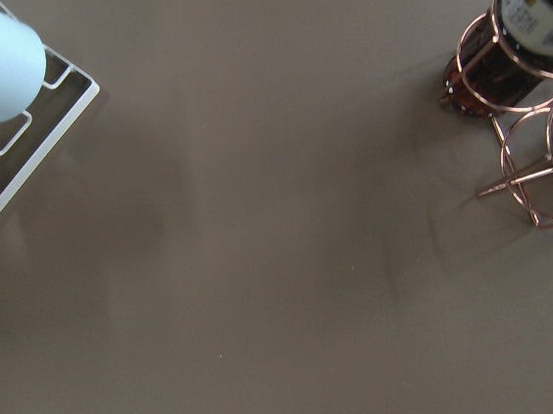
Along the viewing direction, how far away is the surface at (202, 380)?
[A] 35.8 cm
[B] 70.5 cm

A

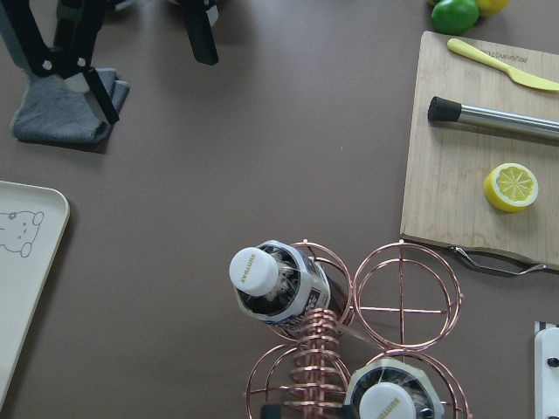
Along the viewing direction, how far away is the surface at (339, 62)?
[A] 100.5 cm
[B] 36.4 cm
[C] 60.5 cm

C

